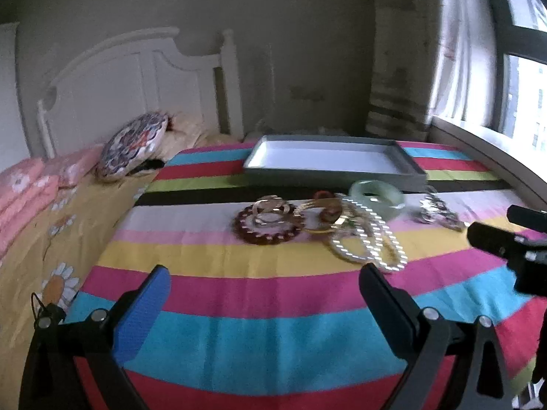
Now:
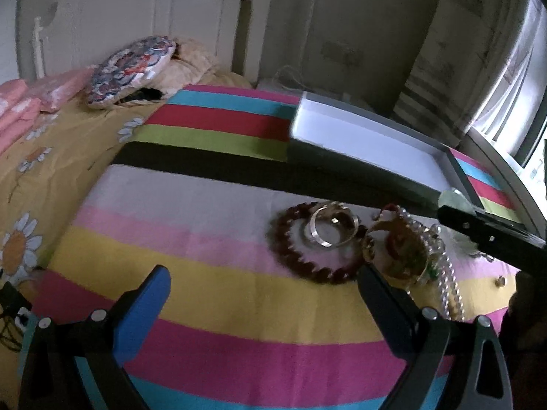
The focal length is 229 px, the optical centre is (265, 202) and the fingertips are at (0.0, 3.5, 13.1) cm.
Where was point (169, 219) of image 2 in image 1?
[170, 228]
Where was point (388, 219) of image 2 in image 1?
[319, 201]
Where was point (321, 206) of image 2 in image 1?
[262, 200]
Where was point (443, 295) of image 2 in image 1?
[372, 239]
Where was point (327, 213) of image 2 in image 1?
[270, 206]
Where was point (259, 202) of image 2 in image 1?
[227, 210]
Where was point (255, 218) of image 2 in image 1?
[224, 218]
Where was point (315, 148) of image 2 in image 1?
[265, 170]
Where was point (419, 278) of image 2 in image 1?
[342, 229]
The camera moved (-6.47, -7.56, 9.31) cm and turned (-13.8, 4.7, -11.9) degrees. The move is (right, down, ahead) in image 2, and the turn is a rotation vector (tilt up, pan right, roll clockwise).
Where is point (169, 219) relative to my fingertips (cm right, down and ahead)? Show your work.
Match in image 1: (170, 228)
Lens distortion: small
With the camera's turn undone = (170, 228) rotated by (13.8, -4.7, 11.9) degrees = (148, 150)
Parallax in y = 150 − 219 = -69 px
Pixels from centre = 150 − 202 = -52 px
Depth = (focal length × move down − pixels from centre × move ahead) / parallax = (229 × (-7.56) − (-52) × 9.31) / (-69) = (-1731.24 − (-484.12)) / (-69) = -1247.12 / (-69) = 18.1 cm
Right of the camera ≈ -8.1 cm
Down from the camera ≈ 1.4 cm
Offset = (right, down, depth) − fingertips = (-8.1, 1.4, 18.1) − (0.0, 3.5, 13.1) = (-8.1, -2.1, 5.0) cm
Between the fingers? no
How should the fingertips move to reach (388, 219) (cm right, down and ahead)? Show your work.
Match in image 1: (319, 201)
Lens distortion: too large to triangulate
Depth by eye ≈ 19.6 cm
Right of the camera ≈ 11.8 cm
Down from the camera ≈ 1.6 cm
Offset = (right, down, depth) − fingertips = (11.8, 1.6, 19.6) − (0.0, 3.5, 13.1) = (11.8, -1.9, 6.5) cm
Between the fingers? no
